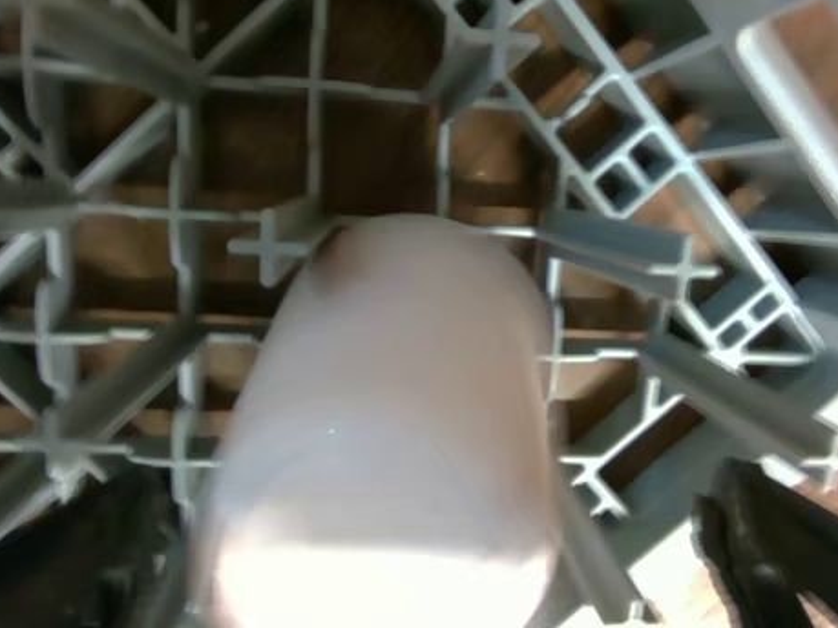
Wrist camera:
To point right at the dishwasher rack at pixel (62,188), the image-frame shift for the gripper is up.
Centering the tool tip on the dishwasher rack at pixel (62,188) calls for a sideways translation of 103 mm to the left.
In the gripper's forward direction, the gap from the tips to the dishwasher rack at pixel (62,188) measures 93 mm.
